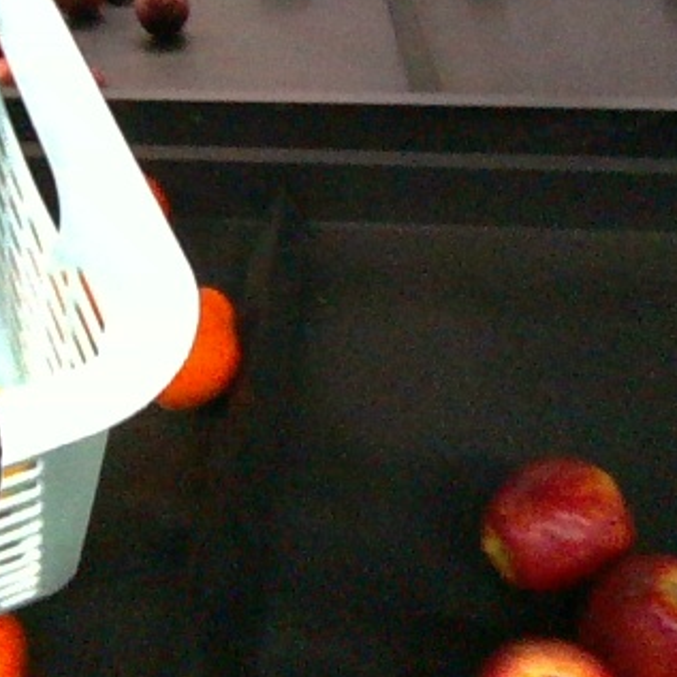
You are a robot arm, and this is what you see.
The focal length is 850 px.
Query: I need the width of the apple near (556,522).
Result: It measures about 3.4 inches.
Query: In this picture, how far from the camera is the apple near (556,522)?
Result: Approximately 19.2 inches.
